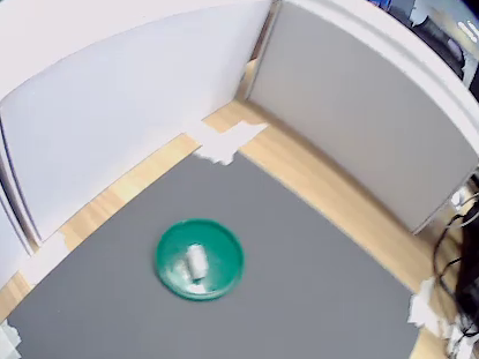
1. Would the green lid make it through a 7.8 in-wide passage? Answer yes or no.
yes
